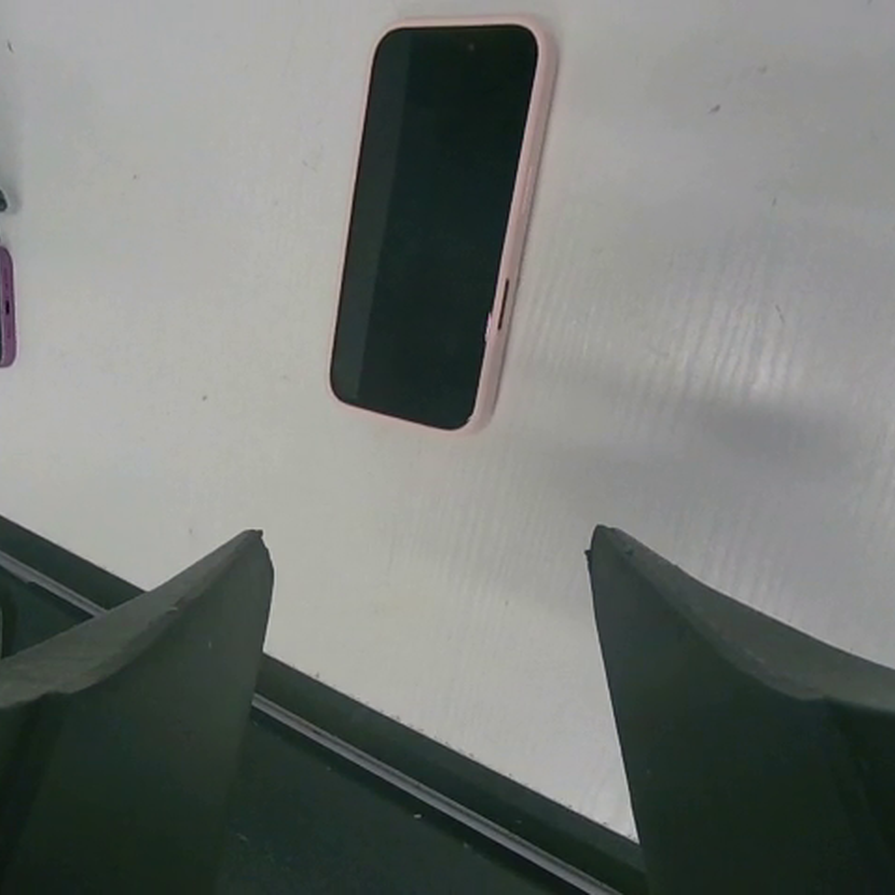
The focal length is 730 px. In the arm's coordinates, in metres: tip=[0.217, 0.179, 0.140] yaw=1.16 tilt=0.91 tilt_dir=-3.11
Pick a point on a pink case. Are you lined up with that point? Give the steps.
Pink case: at (549, 60)
Going straight down, the gripper lands at: (606, 476)
Gap right in the image ≈ -0.021 m
Gap up in the image ≈ 0.146 m
Image right, in the arm's axes = (cos(yaw), sin(yaw)) = (cos(1.16), sin(1.16)) = (0.399, 0.917)
Image up, in the arm's axes = (-sin(yaw), cos(yaw)) = (-0.917, 0.399)
Move = gap right · image right + gap up · image up = -0.021 · (0.399, 0.917) + 0.146 · (-0.917, 0.399) = (-0.142, 0.039) m
Target = tip + move = (0.217, 0.179) + (-0.142, 0.039) = (0.075, 0.218) m
Distance to move = √((-0.142)² + 0.039²) = 0.147 m
Lined up (within 0.02 m)? 0.147 ≥ 0.02, so no
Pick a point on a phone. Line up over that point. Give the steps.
Phone: at (457, 103)
Going straight down, the gripper lands at: (606, 476)
Gap right in the image ≈ -0.054 m
Gap up in the image ≈ 0.137 m
Image right, in the arm's axes = (cos(yaw), sin(yaw)) = (cos(1.16), sin(1.16)) = (0.399, 0.917)
Image up, in the arm's axes = (-sin(yaw), cos(yaw)) = (-0.917, 0.399)
Move = gap right · image right + gap up · image up = -0.054 · (0.399, 0.917) + 0.137 · (-0.917, 0.399) = (-0.147, 0.005) m
Target = tip + move = (0.217, 0.179) + (-0.147, 0.005) = (0.070, 0.184) m
Distance to move = √((-0.147)² + 0.005²) = 0.147 m
Lined up to begin with (within 0.02 m)? 0.147 ≥ 0.02, so no
